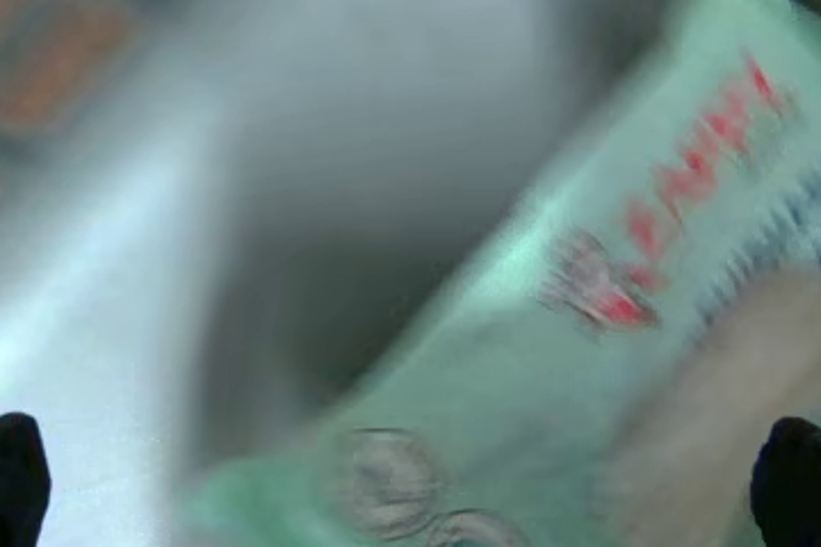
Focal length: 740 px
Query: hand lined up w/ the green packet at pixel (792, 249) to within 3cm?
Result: No
